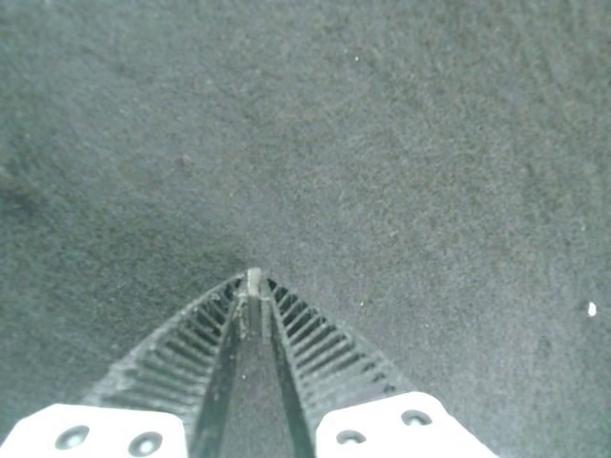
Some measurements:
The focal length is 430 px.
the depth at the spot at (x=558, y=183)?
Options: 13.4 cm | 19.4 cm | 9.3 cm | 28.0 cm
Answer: 13.4 cm
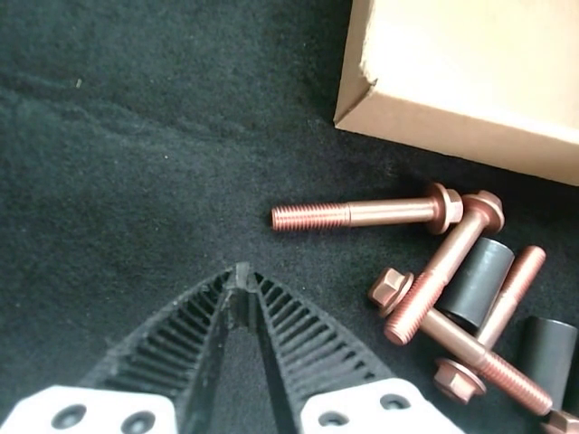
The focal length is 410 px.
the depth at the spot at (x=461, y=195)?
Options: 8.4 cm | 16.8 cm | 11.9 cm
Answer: 16.8 cm
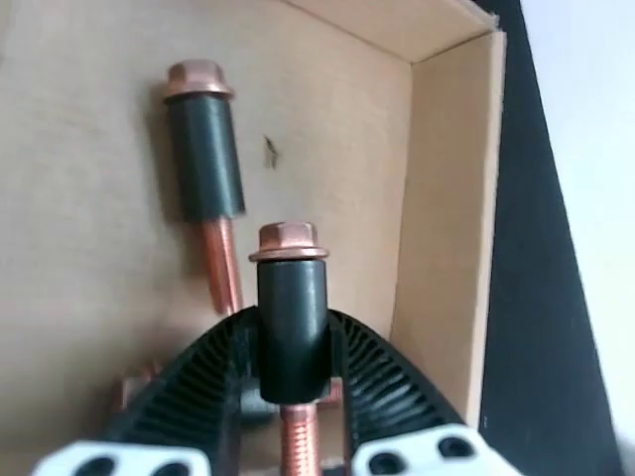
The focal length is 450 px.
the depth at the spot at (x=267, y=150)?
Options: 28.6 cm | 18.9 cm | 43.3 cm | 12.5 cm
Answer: 18.9 cm
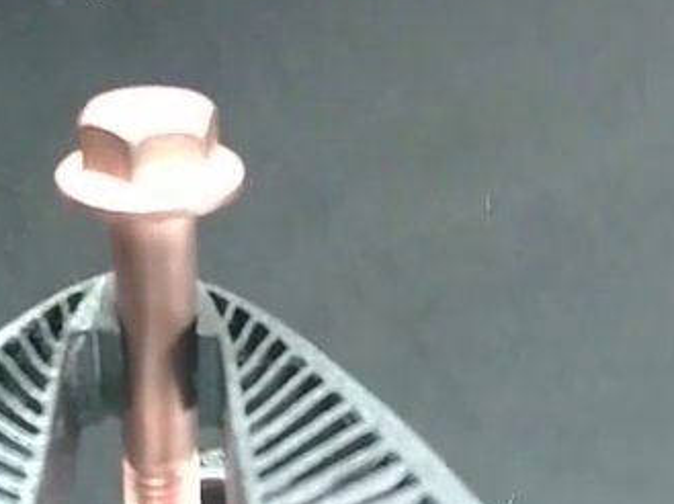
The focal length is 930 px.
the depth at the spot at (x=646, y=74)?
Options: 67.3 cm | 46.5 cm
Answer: 46.5 cm
